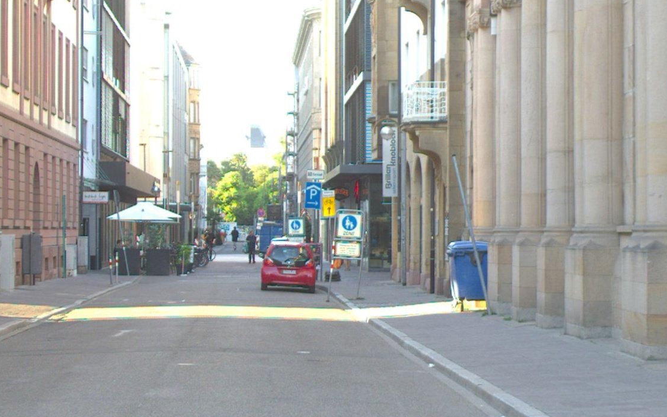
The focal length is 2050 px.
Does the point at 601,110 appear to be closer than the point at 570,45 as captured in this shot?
Yes

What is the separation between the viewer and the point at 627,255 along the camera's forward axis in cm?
2791

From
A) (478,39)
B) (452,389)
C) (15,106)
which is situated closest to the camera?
(452,389)

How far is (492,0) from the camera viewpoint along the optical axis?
156ft

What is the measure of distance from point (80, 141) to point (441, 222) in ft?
54.6

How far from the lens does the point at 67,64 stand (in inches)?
2625

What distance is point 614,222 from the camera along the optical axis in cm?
2802

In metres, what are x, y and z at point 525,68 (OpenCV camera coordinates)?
(3.55, -2.56, 37.79)

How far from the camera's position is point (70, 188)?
6686cm

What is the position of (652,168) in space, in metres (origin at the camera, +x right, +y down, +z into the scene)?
(4.27, -0.53, 27.49)

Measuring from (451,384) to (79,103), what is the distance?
5150cm

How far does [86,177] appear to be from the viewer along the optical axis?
7457cm

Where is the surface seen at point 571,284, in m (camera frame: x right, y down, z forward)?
(3.66, 1.16, 31.58)

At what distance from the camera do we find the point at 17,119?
5284 cm

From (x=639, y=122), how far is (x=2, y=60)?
25.5 metres

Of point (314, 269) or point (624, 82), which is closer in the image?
point (624, 82)

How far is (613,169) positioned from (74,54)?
43.4 meters

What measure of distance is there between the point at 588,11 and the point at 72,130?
3753cm

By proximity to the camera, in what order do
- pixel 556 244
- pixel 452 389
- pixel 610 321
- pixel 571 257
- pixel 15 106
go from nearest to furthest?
pixel 452 389
pixel 610 321
pixel 571 257
pixel 556 244
pixel 15 106

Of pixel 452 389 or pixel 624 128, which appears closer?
pixel 452 389

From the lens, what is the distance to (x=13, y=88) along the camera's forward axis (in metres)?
52.8

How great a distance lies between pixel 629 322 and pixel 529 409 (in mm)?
10242

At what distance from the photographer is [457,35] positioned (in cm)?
5199
